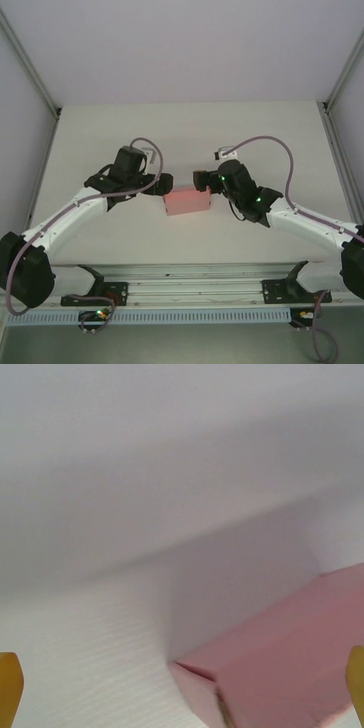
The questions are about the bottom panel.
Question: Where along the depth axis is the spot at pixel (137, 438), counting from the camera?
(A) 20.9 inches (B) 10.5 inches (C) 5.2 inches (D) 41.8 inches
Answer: B

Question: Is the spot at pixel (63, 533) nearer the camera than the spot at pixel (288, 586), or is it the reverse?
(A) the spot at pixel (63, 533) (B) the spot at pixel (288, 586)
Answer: A

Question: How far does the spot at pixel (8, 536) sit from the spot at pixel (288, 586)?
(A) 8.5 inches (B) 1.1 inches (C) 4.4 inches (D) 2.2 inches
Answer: A

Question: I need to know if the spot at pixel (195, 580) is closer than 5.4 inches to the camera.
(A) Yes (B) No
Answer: B

